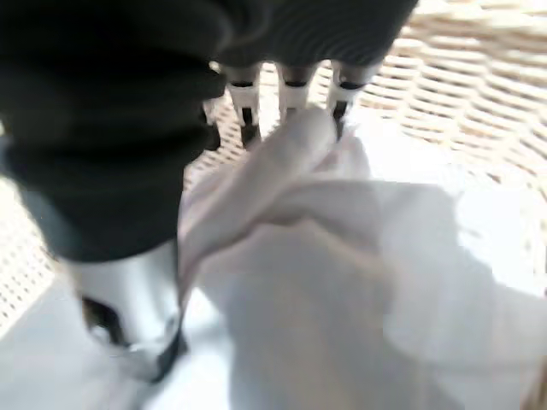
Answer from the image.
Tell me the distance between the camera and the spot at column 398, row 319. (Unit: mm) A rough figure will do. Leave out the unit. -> 123
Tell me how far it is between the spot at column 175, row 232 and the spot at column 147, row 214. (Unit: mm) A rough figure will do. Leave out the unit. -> 16
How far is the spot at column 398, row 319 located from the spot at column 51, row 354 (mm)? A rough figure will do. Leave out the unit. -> 175
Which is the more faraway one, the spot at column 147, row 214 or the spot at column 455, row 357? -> spot at column 455, row 357
